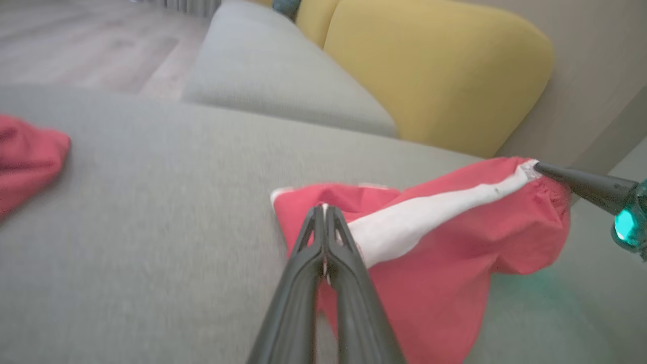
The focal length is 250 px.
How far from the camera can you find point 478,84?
0.595 metres

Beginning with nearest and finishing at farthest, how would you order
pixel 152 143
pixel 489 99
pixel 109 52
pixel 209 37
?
pixel 152 143, pixel 489 99, pixel 209 37, pixel 109 52

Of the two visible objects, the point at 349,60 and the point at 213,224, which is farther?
the point at 349,60

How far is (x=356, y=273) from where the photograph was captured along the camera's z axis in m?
0.071

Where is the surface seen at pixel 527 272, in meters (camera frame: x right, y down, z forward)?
(0.186, 0.073, 0.218)

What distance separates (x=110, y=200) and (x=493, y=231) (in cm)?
30.1

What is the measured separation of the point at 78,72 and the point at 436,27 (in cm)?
147.1

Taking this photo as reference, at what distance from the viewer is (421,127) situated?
70.2 cm

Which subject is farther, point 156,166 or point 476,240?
point 156,166

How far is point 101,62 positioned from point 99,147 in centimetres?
147.4

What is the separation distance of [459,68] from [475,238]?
1.888ft

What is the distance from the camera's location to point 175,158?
0.236m

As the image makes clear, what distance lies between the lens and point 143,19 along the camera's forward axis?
2050 mm

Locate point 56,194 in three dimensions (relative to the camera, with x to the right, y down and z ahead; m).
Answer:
(-0.194, 0.002, 0.170)

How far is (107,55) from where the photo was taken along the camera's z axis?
126.7 centimetres

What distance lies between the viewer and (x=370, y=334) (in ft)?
0.182

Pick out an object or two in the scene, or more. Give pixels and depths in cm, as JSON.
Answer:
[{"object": "yellow cushion", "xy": [434, 65], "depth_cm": 66.5}]

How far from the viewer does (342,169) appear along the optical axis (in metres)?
0.309
